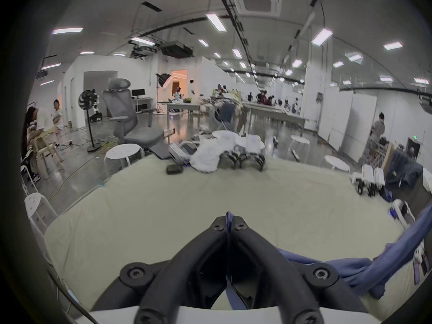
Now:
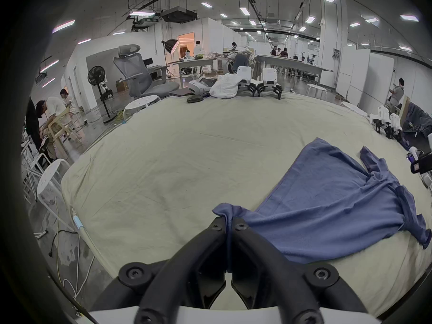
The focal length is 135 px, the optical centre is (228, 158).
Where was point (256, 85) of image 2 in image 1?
[238, 155]
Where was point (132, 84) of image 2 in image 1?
[116, 125]
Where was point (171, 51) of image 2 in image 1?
[163, 86]
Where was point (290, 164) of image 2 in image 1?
hidden
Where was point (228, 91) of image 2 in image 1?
[209, 163]
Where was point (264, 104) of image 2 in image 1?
[244, 183]
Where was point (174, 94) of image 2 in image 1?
[155, 154]
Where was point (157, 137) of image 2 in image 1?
[134, 227]
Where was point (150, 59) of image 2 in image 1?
[143, 90]
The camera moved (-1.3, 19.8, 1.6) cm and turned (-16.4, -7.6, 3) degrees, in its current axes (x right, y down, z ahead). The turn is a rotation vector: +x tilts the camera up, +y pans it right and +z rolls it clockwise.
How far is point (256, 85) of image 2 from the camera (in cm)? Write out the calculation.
Match in image 1: (238, 155)
Lens distortion: too large to triangulate
Depth by eye ≈ 73.7 cm
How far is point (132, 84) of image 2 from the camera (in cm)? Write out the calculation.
Match in image 1: (116, 125)
Lens distortion: too large to triangulate
Depth by eye ≈ 104.9 cm
